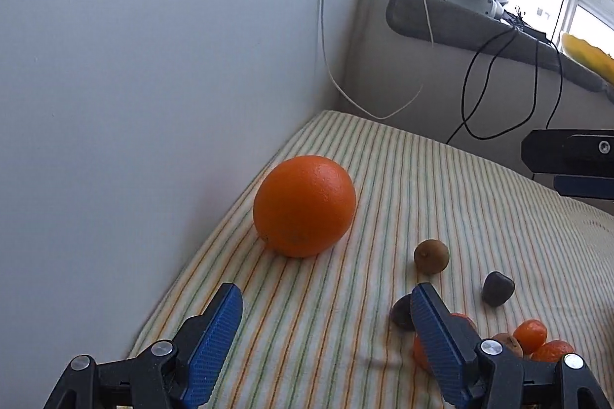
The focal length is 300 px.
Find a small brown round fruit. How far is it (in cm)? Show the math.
Pixel: (432, 255)
Edges: (431, 239), (431, 275)
Size in the image = 275 - 239 = 36 px
Physical size ~ 2.5 cm
Depth = focal length * physical size / size in the image = 300 * 2.5 / 36 = 20.8 cm
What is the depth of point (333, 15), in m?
0.312
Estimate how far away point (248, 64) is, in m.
0.181
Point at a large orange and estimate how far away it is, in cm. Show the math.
Pixel: (303, 204)
Edges: (264, 240), (345, 170)
Size in the image = sqrt((345 - 264)**2 + (240 - 170)**2) = 107 px
Physical size ~ 6.8 cm
Depth = focal length * physical size / size in the image = 300 * 6.8 / 107 = 19.1 cm
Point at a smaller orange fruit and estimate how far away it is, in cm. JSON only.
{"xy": [531, 333], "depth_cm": 15.4}
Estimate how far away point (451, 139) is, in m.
0.468
